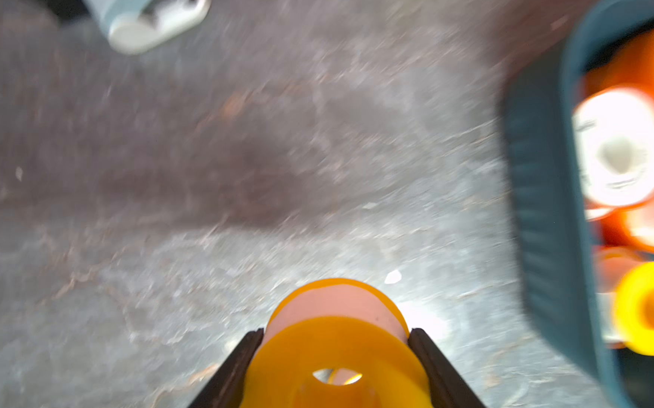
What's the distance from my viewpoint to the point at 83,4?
6.4 inches.
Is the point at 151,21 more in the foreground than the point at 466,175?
Yes.
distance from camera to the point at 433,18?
7.6 inches.
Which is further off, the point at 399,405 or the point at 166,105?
The point at 166,105.
